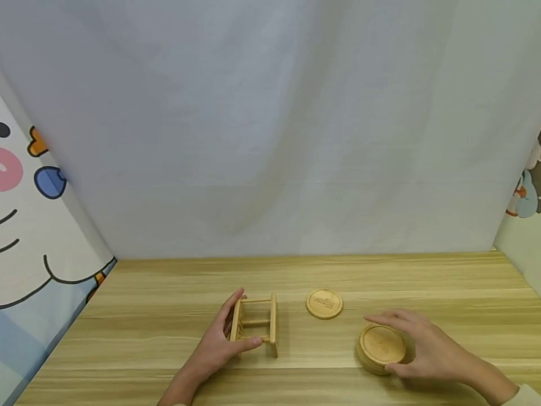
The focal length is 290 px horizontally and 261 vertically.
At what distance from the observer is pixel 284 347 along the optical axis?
1.808 feet

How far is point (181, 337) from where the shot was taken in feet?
1.964

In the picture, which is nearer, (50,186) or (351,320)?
(351,320)

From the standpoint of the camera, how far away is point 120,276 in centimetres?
76.4

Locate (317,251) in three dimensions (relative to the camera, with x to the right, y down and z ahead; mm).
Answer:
(125, 140, 743)

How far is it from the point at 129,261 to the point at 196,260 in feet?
0.592

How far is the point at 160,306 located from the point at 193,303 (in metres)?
0.074

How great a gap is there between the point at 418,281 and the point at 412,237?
125 mm

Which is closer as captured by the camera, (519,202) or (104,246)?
(519,202)

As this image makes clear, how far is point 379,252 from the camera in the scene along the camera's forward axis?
0.728 m

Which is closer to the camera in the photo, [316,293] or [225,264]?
[316,293]

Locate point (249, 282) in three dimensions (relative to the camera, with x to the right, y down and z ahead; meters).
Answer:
(-0.049, 0.211, 0.699)

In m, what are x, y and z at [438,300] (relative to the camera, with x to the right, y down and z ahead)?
(0.365, 0.234, 0.592)

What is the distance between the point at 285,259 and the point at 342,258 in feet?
0.480

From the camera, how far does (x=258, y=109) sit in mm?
578

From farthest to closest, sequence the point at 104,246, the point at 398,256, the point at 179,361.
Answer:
the point at 104,246 > the point at 398,256 > the point at 179,361

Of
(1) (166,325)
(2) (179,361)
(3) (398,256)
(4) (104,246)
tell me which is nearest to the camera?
(2) (179,361)

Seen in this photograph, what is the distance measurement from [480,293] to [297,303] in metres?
0.406

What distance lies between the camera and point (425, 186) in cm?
63.6

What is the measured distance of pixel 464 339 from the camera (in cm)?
51.4

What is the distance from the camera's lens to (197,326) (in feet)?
2.025

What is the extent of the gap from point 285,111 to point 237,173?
19.1cm

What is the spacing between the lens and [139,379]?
1.737 ft
